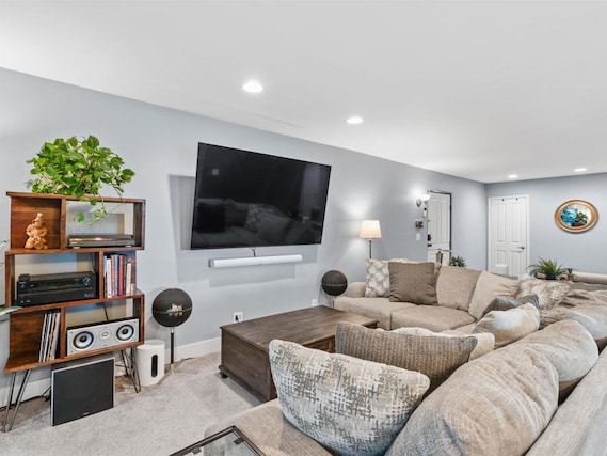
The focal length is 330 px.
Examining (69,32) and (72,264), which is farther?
(72,264)

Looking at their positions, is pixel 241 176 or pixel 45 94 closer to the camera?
pixel 45 94

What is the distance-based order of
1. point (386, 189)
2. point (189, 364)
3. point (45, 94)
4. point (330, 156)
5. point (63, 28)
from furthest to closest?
point (386, 189) > point (330, 156) > point (189, 364) > point (45, 94) > point (63, 28)

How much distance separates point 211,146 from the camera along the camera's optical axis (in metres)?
2.98

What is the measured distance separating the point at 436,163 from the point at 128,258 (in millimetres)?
4721

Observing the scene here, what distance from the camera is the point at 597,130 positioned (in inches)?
144

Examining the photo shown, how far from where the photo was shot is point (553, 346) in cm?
117

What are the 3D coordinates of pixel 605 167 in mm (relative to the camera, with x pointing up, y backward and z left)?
(1004, -5624, -4982)

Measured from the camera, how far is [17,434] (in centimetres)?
197

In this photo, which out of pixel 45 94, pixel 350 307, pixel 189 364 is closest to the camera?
pixel 45 94

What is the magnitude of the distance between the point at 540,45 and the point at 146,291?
335 cm

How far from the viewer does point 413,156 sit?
16.1ft

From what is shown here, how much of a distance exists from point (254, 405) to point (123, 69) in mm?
2519

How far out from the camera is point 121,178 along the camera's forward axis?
2.28 m

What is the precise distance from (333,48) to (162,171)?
1.85m

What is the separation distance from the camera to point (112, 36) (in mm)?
1907

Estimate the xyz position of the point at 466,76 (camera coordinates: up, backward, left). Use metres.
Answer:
(1.07, -2.38, -1.15)

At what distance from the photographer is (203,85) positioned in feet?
8.40

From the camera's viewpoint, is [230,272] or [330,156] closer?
[230,272]

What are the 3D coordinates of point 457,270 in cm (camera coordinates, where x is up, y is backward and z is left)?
(-45, -354, -161)

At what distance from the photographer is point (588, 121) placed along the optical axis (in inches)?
131

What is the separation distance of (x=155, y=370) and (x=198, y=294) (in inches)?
32.1

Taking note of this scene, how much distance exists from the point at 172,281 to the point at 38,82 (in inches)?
72.8
